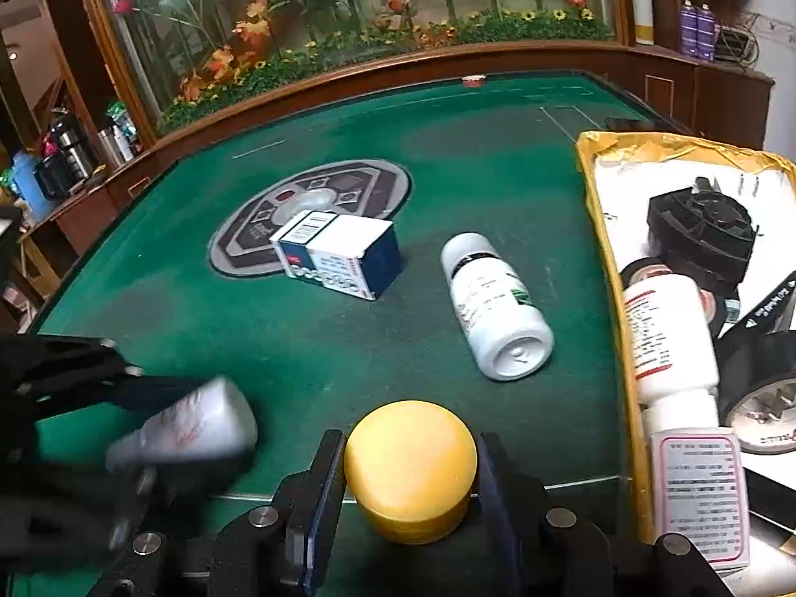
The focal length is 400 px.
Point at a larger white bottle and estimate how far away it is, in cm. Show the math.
Position in the image: (496, 313)
Endpoints: (458, 322), (526, 288)
Span in pixels = sqrt((526 - 458)^2 + (322 - 288)^2) = 76 px
Actual span: about 3.3 cm
Distance = focal length * actual span / span in pixels = 400 * 3.3 / 76 = 17.4 cm
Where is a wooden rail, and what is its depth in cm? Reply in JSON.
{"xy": [350, 70], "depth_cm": 106.3}
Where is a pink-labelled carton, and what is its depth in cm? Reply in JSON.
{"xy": [699, 494], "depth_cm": 8.9}
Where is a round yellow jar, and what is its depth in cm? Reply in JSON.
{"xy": [411, 468], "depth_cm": 11.0}
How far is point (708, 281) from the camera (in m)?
0.15
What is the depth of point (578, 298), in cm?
20.1
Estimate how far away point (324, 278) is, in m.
0.24
